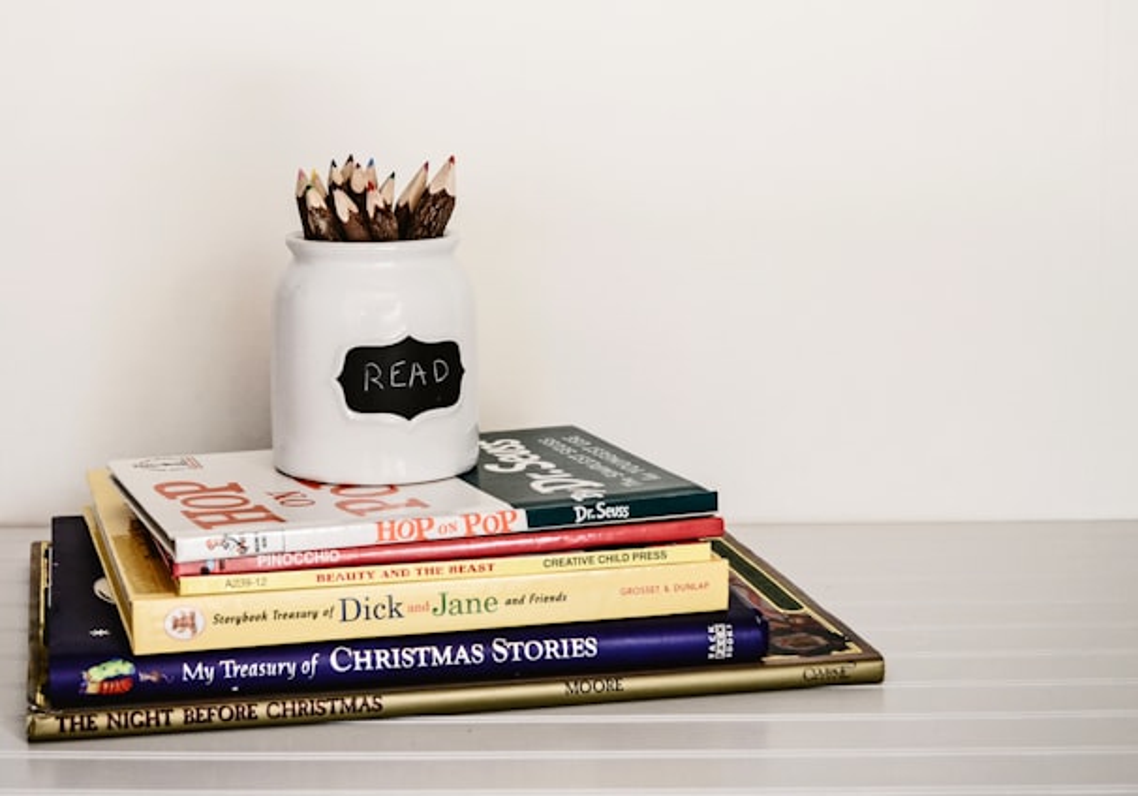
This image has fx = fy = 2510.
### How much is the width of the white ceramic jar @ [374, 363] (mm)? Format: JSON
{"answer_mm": 92}

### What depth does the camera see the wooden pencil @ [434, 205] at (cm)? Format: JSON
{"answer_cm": 114.7}

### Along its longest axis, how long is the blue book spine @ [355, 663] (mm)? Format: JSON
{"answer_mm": 295}

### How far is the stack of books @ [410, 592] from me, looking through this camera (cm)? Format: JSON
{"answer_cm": 104.3}

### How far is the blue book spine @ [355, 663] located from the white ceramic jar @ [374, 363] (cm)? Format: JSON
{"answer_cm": 15.9}

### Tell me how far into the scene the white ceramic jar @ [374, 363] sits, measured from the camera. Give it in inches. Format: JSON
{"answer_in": 44.6}

